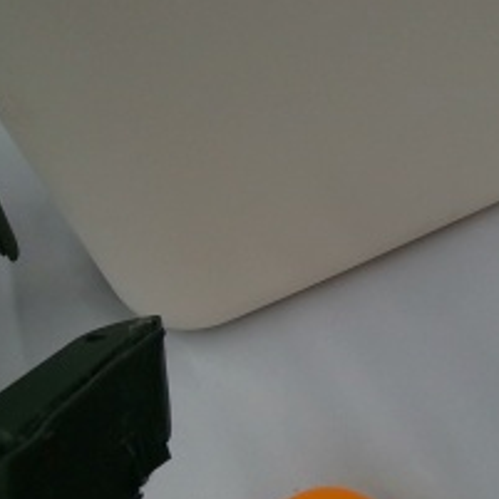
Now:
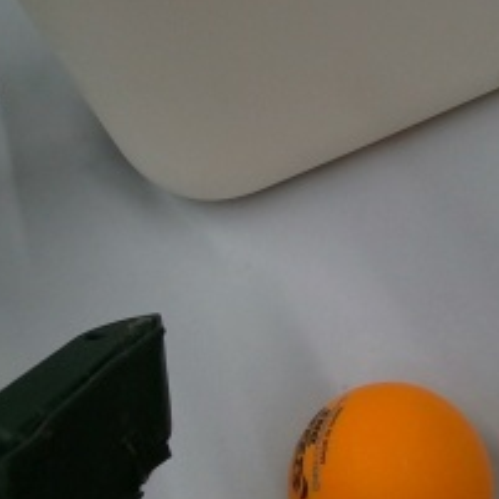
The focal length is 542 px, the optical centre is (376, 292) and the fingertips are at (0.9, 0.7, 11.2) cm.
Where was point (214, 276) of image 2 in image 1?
[190, 395]
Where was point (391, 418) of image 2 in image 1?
out of view
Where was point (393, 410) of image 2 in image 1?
out of view
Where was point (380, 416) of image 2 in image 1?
out of view
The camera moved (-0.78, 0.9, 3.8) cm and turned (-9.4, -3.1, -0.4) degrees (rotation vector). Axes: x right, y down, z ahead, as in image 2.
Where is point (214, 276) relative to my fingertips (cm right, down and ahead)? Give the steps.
Same point in image 1: (190, 395)
Lens distortion: small
With the camera's turn undone = (190, 395) rotated by (9.4, 3.1, 0.4) degrees = (225, 303)
Parallax in y = 303 - 276 = 27 px
Pixels from centre = 303 - 292 = 11 px
Depth = (focal length * move down - pixels from centre * move ahead) / parallax = (542 * 0.9 - 11 * 3.8) / 27 = (487.8 - 41.8) / 27 = 446 / 27 = 16.5 cm
Right of the camera = (x - centre x) * depth / focal length = (214 - 376) * 16.5 / 542 = -4.9 cm
Down from the camera = (y - centre y) * depth / focal length = (276 - 292) * 16.5 / 542 = -0.5 cm
From the fingertips = (right, down, depth) - fingertips = (-4.9, -0.5, 16.5) - (0.9, 0.7, 11.2) = (-5.8, -1.2, 5.3) cm
Between the fingers? no
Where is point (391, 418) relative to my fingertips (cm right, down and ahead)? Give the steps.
Same point in image 1: out of view, so can't triangulate
Depth ~ 9.8 cm
Right of the camera = (x - centre x) * depth / focal length = (391 - 376) * 9.8 / 542 = 0.3 cm
Down from the camera = (y - centre y) * depth / focal length = (418 - 292) * 9.8 / 542 = 2.3 cm
From the fingertips = (right, down, depth) - fingertips = (0.3, 2.3, 9.8) - (0.9, 0.7, 11.2) = (-0.6, 1.6, -1.4) cm
Between the fingers? maybe
